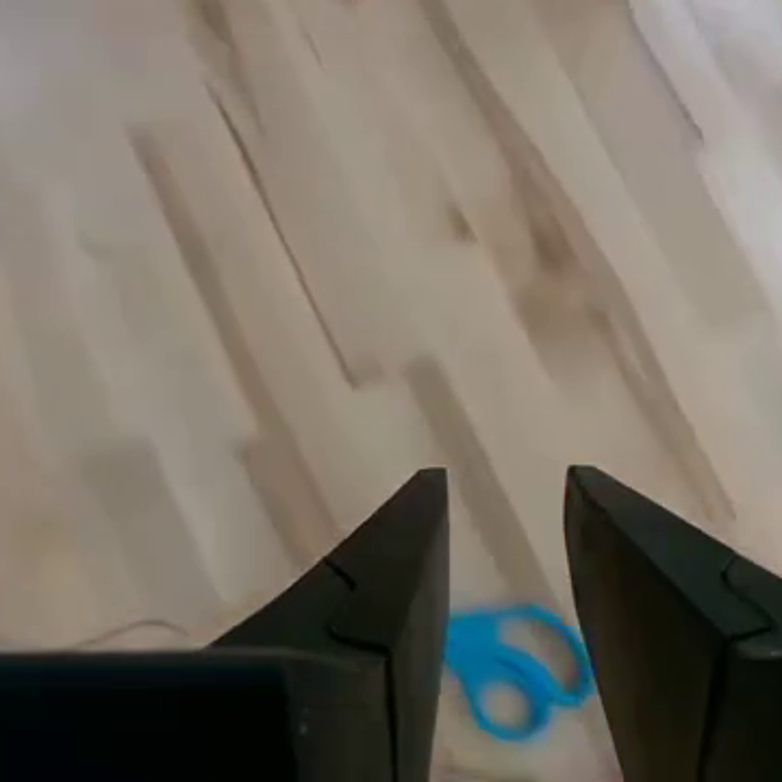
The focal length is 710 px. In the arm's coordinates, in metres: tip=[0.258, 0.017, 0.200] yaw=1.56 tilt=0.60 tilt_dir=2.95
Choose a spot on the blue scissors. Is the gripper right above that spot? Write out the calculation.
Blue scissors: pixel (511, 665)
Going straight down, the gripper lands at: (417, 540)
Error right in the picture ≈ 0.044 m
Error up in the picture ≈ -0.056 m
Picture right, in the arm's axes = (cos(yaw), sin(yaw)) = (cos(1.56), sin(1.56)) = (0.011, 1.000)
Picture up, in the arm's axes = (-sin(yaw), cos(yaw)) = (-1.000, 0.011)
Move = error right · picture right + error up · picture up = 0.044 · (0.011, 1.000) + (-0.056) · (-1.000, 0.011) = (0.056, 0.043) m
Goal = tip + move = (0.258, 0.017) + (0.056, 0.043) = (0.314, 0.060) m
Length of the move = √(0.056² + 0.043²) = 0.071 m
Lined up (within 0.02 m)? 0.071 ≥ 0.02, so no
